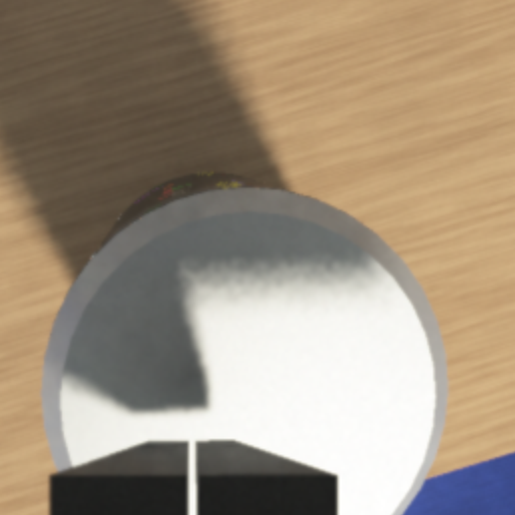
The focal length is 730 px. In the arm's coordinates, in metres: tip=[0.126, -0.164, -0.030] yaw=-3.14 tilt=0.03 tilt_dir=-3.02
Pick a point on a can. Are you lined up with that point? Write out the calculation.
Can: pixel (252, 342)
Where the gripper would land: (190, 432)
Gap right in the image ≈ 0.011 m
Gap up in the image ≈ 0.016 m
Image right, in the arm's axes = (cos(yaw), sin(yaw)) = (cos(-3.14), sin(-3.14)) = (-1.000, -0.002)
Image up, in the arm's axes = (-sin(yaw), cos(yaw)) = (0.002, -1.000)
Move = gap right × image right + gap up × image up = 0.011 × (-1.000, -0.002) + 0.016 × (0.002, -1.000) = (-0.011, -0.016) m
New position = tip + move = (0.126, -0.164) + (-0.011, -0.016) = (0.115, -0.180) m
Length of the move = √((-0.011)² + (-0.016)²) = 0.019 m
Lined up (within 0.02 m)? 0.019 < 0.02, so yes
